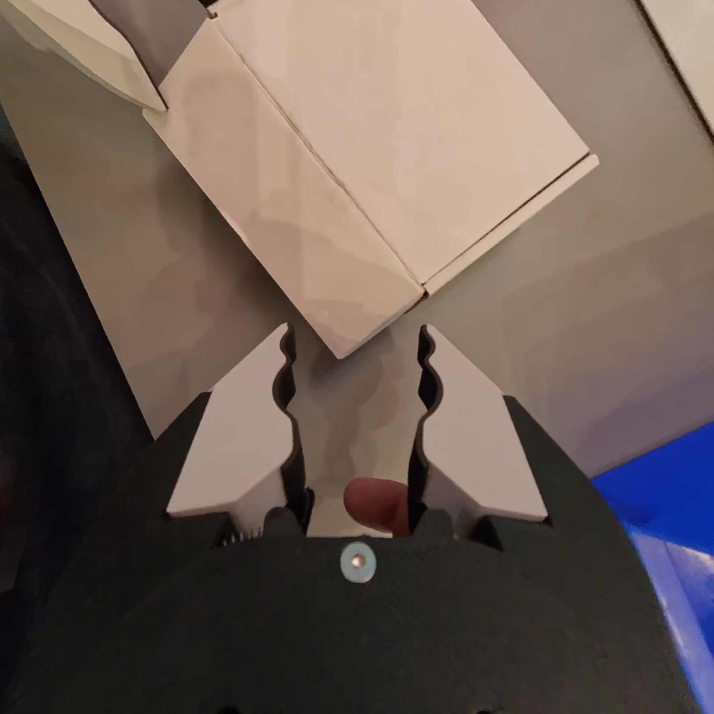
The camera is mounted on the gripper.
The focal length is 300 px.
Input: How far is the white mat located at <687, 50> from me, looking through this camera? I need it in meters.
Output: 0.207 meters.
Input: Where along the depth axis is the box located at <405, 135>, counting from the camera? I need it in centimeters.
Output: Approximately 12.9 centimeters.
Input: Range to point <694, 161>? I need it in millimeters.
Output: I'd say 206 millimeters.
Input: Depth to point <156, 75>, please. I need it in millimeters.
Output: 180 millimeters.
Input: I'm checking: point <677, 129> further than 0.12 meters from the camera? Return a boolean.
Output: true
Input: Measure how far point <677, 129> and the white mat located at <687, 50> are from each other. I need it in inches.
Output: Best guess: 2.2 inches.
